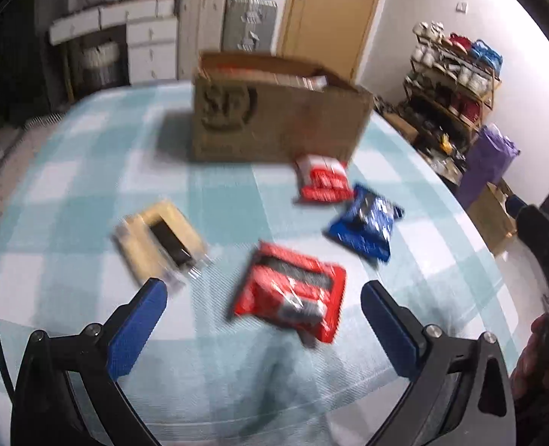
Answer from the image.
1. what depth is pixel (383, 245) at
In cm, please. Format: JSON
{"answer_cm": 21.0}
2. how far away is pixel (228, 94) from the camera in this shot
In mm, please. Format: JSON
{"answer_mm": 193}
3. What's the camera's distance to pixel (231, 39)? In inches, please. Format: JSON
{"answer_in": 46.7}
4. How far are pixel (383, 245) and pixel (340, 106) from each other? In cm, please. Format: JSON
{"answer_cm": 15.3}
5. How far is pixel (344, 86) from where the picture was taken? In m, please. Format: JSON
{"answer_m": 0.273}
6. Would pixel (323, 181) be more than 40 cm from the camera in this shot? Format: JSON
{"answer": false}
